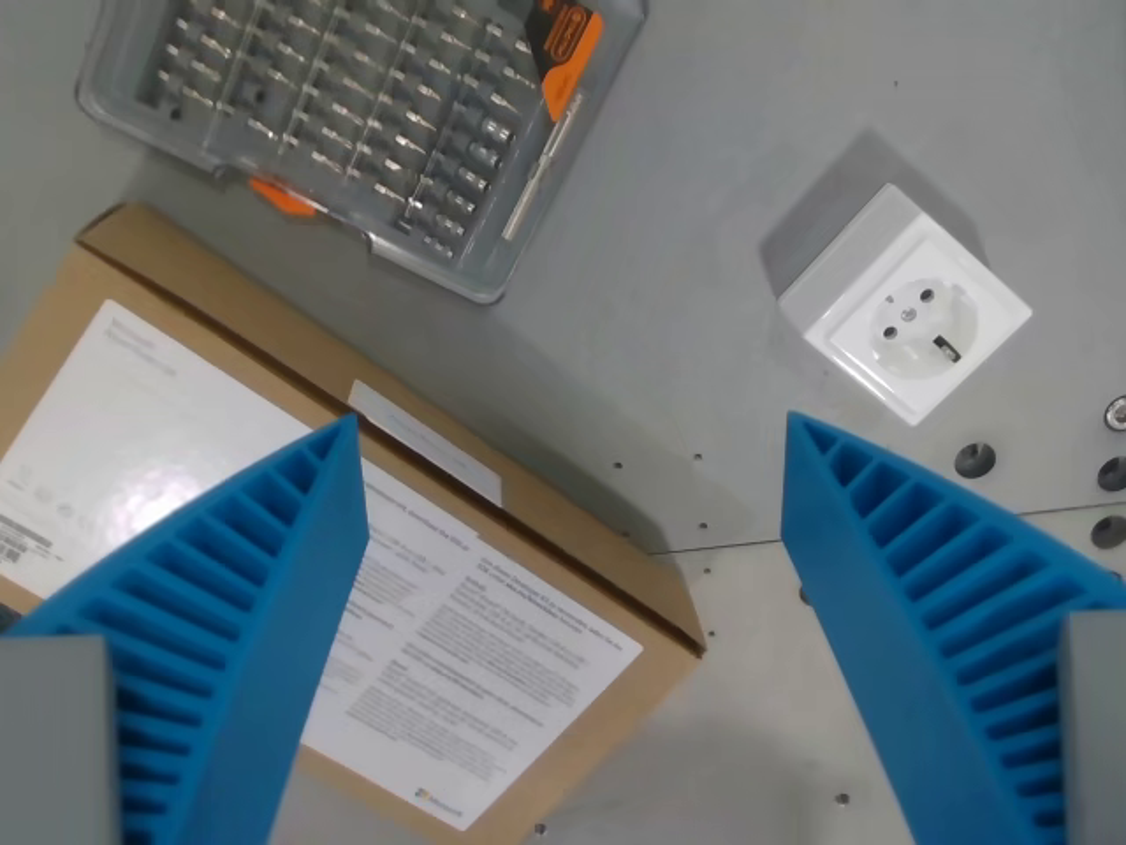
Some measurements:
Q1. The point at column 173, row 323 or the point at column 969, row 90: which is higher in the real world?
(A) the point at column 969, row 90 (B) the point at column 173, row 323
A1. (B)

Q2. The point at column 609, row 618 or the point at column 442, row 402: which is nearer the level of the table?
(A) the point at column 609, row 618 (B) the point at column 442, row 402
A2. (B)

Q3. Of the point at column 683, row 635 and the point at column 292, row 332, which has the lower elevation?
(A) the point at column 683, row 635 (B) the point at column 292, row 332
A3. (B)

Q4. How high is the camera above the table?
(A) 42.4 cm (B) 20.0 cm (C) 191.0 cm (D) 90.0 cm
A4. (A)

